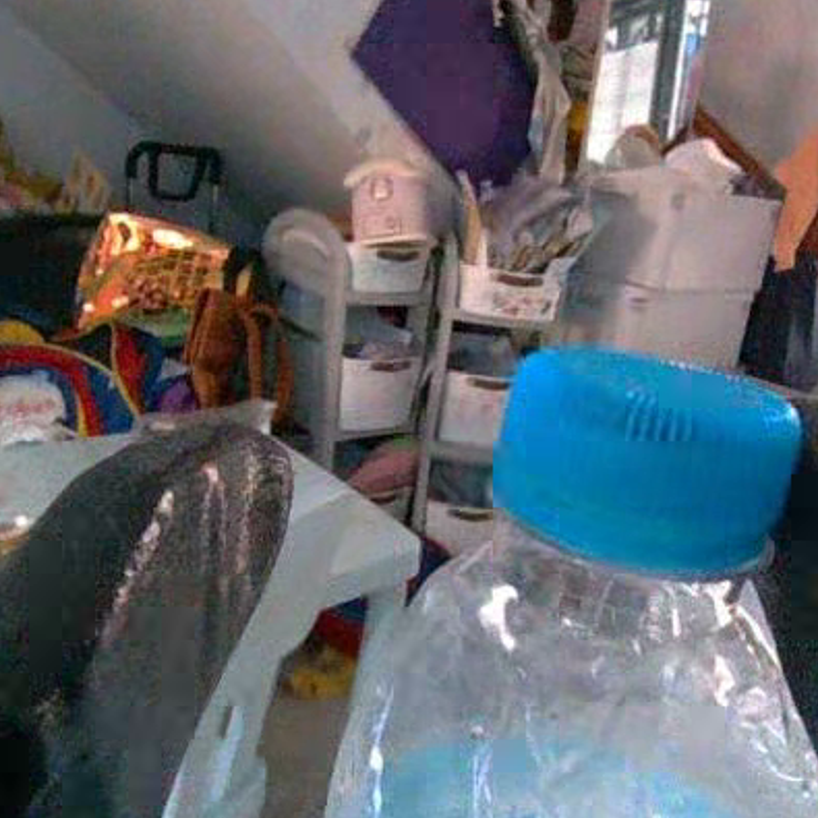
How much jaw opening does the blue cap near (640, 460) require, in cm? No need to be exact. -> about 3 centimetres
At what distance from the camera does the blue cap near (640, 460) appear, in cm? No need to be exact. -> about 8 centimetres
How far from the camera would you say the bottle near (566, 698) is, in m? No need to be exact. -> about 0.11 metres
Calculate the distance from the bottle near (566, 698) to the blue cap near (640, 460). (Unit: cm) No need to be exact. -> about 4 centimetres
